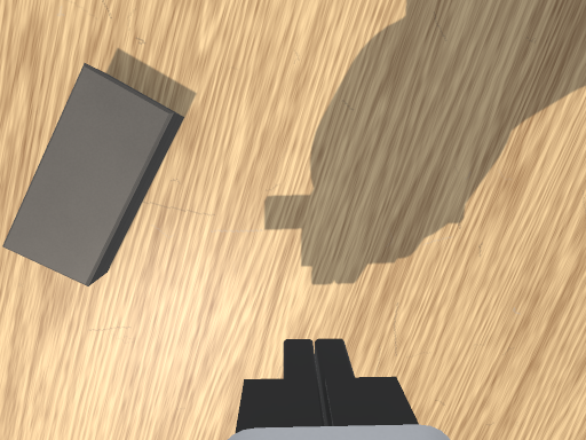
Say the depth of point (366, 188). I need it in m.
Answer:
Estimated at 0.166 m.
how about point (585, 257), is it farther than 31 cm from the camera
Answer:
No.
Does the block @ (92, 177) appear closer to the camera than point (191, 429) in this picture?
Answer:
Yes.
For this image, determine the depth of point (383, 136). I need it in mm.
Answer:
Estimated at 162 mm.
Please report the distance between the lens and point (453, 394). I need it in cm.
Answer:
Estimated at 19.0 cm.
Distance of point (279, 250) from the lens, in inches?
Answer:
Around 6.6 in.
